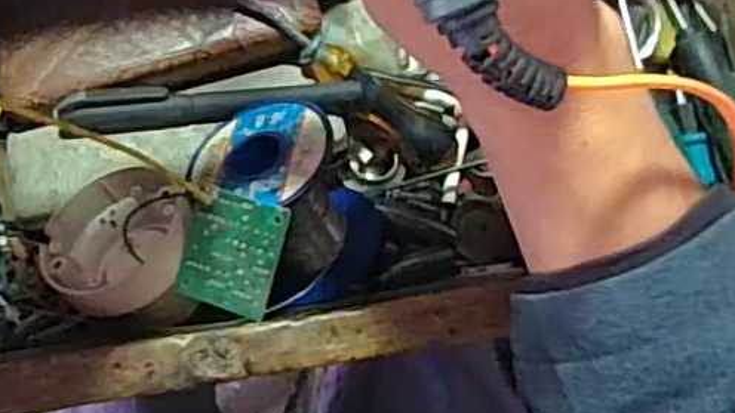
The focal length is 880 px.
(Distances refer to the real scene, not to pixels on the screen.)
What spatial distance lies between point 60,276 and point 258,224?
0.085 m

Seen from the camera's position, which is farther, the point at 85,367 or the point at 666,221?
the point at 85,367

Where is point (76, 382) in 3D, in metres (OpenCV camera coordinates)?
(-0.105, 0.063, 0.313)

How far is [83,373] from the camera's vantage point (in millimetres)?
313

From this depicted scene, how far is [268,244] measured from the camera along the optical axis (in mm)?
330

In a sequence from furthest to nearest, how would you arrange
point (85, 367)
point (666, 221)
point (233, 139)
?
1. point (233, 139)
2. point (85, 367)
3. point (666, 221)

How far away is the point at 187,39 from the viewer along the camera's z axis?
387 millimetres

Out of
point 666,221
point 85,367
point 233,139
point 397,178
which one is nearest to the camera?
point 666,221

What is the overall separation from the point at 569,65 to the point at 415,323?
4.70 inches

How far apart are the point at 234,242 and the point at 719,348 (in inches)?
6.66

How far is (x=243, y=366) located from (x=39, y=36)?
181mm

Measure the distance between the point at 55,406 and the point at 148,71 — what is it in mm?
151

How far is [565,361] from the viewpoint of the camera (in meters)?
0.290

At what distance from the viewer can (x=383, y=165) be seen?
43.1 centimetres

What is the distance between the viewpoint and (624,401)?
284 mm

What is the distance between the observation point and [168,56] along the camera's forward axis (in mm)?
385

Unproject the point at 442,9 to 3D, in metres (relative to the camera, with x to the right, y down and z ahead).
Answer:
(0.017, -0.044, 0.198)

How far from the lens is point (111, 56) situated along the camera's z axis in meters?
0.384

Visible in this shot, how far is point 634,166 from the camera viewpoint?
0.262 metres

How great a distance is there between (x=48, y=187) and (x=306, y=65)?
0.418 ft

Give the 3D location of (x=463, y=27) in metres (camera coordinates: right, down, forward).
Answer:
(0.021, -0.041, 0.199)

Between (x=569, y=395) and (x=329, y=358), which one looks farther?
(x=329, y=358)

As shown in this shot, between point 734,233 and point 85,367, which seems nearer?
point 734,233
